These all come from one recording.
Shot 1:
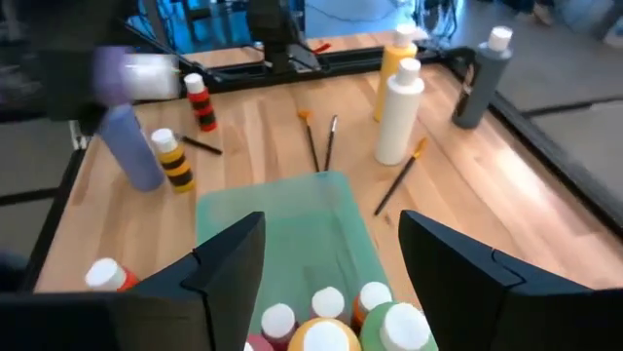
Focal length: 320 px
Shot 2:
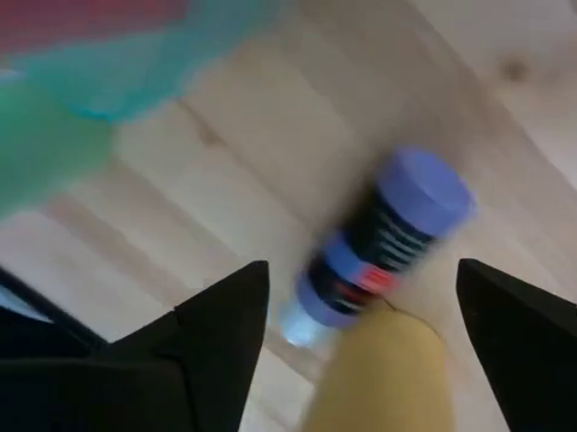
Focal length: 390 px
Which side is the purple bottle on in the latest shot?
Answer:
right
